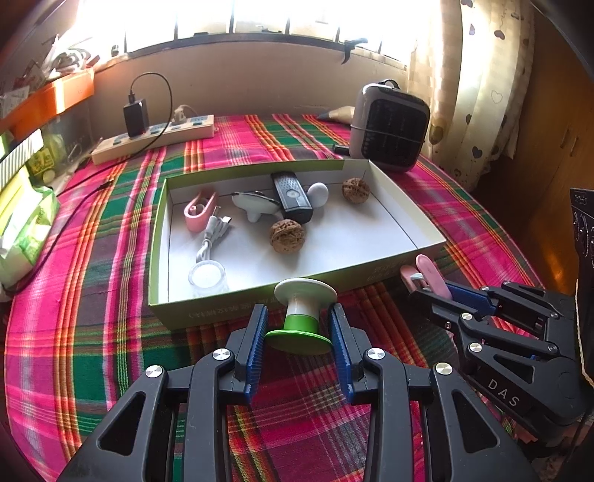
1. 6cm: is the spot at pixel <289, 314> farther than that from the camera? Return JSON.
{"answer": true}
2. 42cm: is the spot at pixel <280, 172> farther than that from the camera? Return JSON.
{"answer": false}
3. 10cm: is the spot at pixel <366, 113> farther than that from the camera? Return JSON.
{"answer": true}
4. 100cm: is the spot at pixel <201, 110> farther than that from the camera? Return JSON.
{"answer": false}
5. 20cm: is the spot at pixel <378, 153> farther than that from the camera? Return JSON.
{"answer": true}
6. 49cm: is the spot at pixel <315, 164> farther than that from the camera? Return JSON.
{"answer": false}
